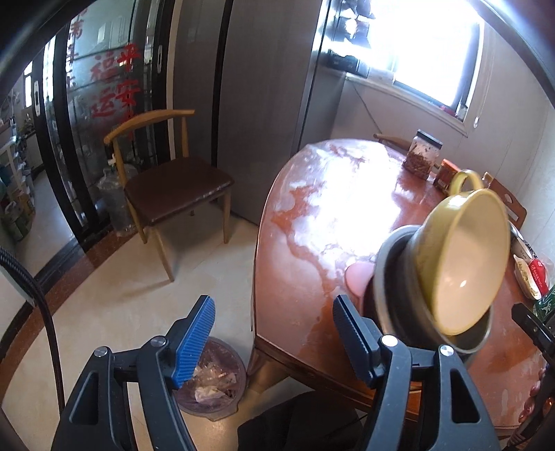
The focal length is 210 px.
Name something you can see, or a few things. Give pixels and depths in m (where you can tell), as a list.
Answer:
- wooden chair (173,180): 0.865 m
- lined waste bin (212,378): 0.570 m
- yellow two-handled bowl (464,263)

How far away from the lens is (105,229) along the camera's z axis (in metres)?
1.112

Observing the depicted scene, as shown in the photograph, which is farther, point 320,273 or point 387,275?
point 320,273

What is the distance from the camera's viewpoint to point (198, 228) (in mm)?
1283

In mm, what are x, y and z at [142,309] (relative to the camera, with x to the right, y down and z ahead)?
(-651, 332, 860)

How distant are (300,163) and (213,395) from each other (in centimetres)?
69.2

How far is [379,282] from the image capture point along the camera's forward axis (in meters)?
0.138

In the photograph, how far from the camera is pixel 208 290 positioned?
3.296ft

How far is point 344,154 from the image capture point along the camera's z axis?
50.0 centimetres

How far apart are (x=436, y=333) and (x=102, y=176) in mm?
1550

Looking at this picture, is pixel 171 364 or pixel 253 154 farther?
pixel 253 154

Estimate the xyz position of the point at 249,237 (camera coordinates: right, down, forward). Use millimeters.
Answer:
(-156, -27, 1282)

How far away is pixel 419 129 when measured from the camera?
102.4cm

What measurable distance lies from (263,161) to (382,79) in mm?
1001

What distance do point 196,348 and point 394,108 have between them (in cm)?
156.2

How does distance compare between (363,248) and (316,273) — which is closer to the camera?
(316,273)

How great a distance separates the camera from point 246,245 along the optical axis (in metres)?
1.239

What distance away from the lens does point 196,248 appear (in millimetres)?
1175
